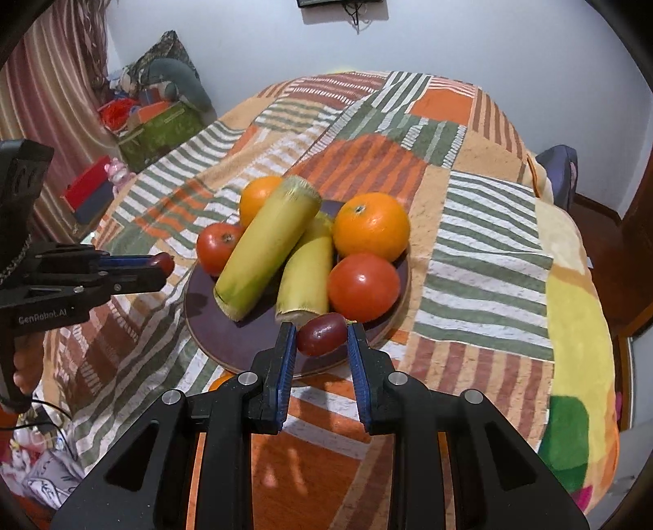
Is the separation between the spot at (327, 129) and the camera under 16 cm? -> No.
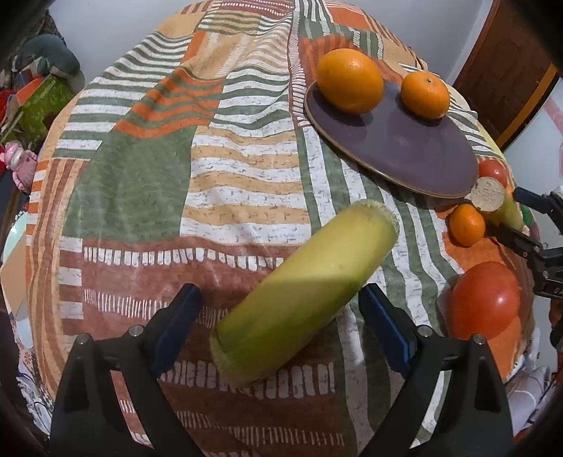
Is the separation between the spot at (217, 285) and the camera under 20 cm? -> Yes.
